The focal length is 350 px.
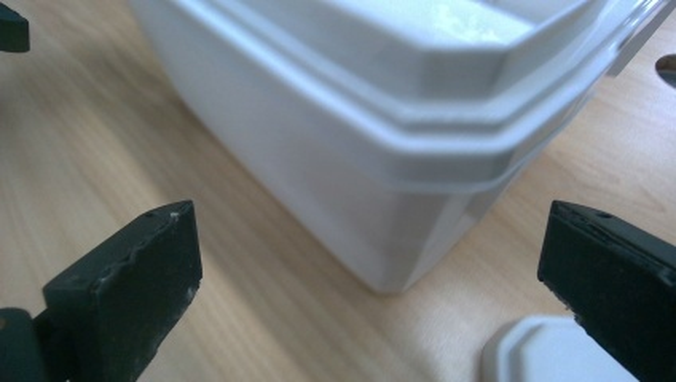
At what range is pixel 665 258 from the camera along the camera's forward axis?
0.194 feet

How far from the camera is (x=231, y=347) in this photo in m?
0.165

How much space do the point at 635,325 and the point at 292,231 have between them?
0.157m

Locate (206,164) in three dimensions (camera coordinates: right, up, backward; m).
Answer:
(-0.085, 0.018, -0.226)

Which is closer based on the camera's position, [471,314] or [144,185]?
[471,314]

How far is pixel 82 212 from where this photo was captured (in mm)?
211

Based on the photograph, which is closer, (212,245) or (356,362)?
(356,362)

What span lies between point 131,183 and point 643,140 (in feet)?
1.073

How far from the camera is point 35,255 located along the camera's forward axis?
198 millimetres

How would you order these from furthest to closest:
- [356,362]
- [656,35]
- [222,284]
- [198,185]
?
[656,35]
[198,185]
[222,284]
[356,362]

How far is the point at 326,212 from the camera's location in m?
0.155

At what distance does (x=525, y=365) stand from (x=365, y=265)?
7.3 cm

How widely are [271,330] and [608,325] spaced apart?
5.46 inches

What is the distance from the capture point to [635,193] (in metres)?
0.198

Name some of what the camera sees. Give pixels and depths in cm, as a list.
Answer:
- lid (541, 354): 13.5 cm

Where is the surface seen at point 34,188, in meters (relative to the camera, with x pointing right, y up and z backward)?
(-0.197, 0.002, -0.224)

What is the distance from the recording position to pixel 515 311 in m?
0.168

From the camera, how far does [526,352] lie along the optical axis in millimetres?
136
